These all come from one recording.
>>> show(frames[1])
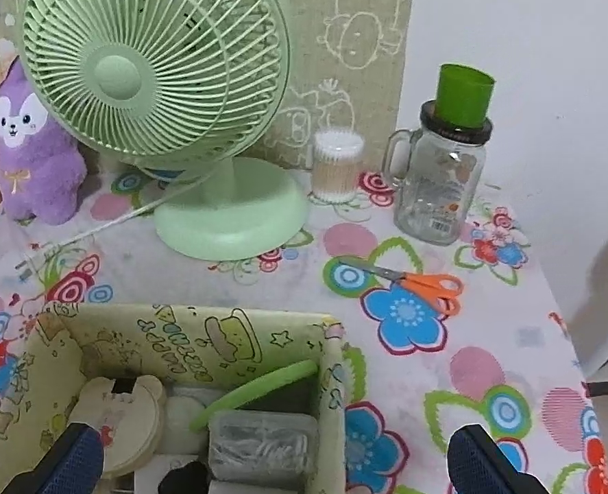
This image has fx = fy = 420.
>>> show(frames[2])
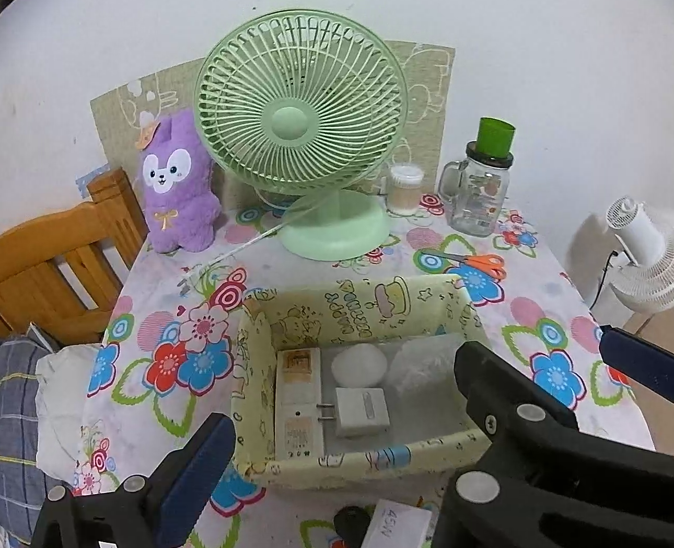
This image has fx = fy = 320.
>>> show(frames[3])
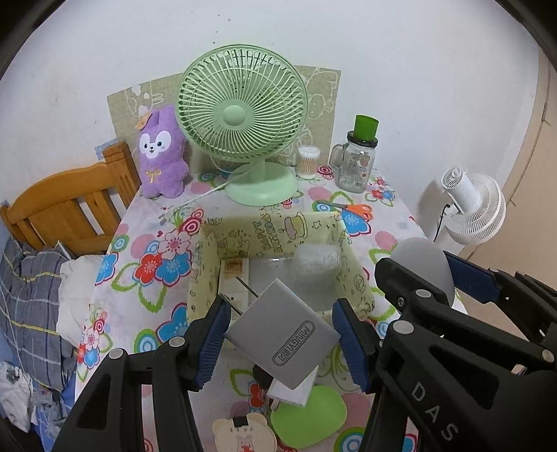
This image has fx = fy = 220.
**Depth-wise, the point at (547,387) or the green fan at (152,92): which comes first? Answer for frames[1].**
green fan at (152,92)

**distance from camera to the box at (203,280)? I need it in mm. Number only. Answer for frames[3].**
243

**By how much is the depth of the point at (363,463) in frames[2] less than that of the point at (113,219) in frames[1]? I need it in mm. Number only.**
292

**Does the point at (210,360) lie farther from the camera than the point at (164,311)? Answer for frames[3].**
no

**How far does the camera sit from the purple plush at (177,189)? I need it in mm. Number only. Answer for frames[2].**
423

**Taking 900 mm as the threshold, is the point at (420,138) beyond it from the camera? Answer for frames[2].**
no

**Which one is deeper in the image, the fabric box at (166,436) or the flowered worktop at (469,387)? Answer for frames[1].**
flowered worktop

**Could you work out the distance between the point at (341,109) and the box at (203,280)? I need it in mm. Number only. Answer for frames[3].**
521

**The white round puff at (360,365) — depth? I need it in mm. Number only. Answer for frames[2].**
297

